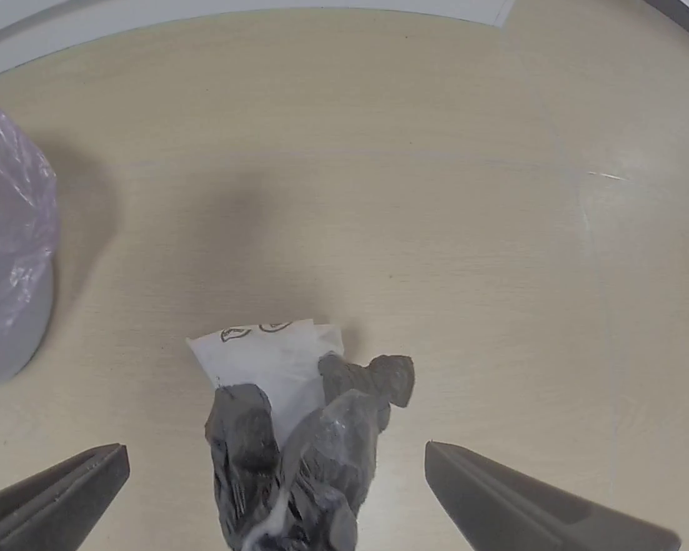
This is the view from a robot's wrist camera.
Prompt: If I'm looking through this camera, how far away is the spot at <202, 403>?
Response: approx. 228 millimetres

Prompt: If I'm looking through this camera, how far away is the spot at <15, 344>?
Response: approx. 180 millimetres

Prompt: If I'm looking through this camera, how far away is the spot at <147, 47>?
Response: approx. 329 millimetres

Prompt: If I'm looking through this camera, how far away is the spot at <420, 531>?
Response: approx. 226 millimetres

Prompt: If I'm looking through this camera, how far away is the spot at <417, 44>?
Response: approx. 378 millimetres

Prompt: If I'm looking through this camera, how far away is the spot at <35, 28>?
Response: approx. 260 millimetres

